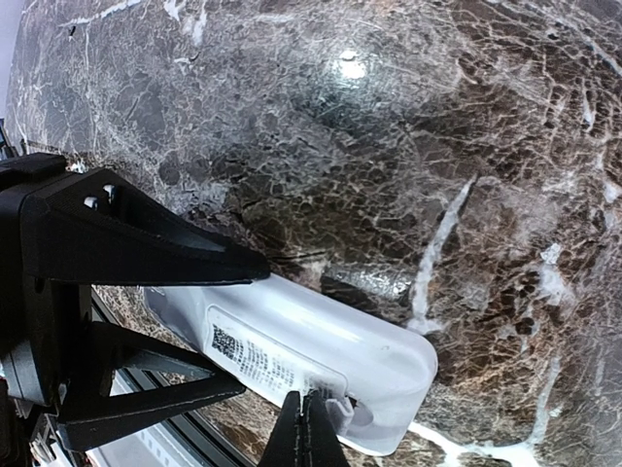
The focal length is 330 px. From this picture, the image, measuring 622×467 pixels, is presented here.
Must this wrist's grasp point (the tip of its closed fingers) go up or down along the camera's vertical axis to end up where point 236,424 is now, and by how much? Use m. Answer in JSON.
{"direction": "down", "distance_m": 0.051}

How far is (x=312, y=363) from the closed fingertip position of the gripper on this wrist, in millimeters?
13

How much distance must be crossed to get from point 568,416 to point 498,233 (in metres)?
0.070

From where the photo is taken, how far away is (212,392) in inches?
4.57

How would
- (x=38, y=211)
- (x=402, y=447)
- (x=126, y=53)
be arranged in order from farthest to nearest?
(x=126, y=53)
(x=402, y=447)
(x=38, y=211)

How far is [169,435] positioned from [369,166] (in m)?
0.235

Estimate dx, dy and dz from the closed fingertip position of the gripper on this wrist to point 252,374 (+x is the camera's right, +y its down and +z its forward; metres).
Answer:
(-0.018, -0.003, 0.015)

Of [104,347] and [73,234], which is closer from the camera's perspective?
[73,234]

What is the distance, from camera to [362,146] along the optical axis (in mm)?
98

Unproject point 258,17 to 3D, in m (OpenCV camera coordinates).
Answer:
(-0.017, -0.082, 0.107)

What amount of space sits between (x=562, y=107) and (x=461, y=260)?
5.2cm

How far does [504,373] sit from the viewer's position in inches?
3.35

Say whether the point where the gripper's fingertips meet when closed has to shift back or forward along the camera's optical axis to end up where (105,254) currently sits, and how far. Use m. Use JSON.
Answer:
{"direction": "back", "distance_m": 0.017}

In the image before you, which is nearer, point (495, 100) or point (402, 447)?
point (495, 100)

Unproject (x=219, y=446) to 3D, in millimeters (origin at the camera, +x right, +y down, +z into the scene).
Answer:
(-52, 132, 175)

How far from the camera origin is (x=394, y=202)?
0.314 ft

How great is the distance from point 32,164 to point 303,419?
0.361ft

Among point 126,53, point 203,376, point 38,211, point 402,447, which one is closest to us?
point 38,211

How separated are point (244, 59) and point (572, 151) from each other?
0.373 ft

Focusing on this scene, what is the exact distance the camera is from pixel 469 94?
78 mm

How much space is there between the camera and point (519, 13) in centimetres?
6.4

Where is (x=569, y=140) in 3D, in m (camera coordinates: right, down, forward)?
(0.070, -0.025, 0.066)

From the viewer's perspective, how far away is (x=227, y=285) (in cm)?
10.5

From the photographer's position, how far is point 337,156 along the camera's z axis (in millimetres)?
102

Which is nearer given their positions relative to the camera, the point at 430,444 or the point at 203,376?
the point at 430,444

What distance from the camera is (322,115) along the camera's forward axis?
0.102 m

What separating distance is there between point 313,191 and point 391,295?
0.138ft
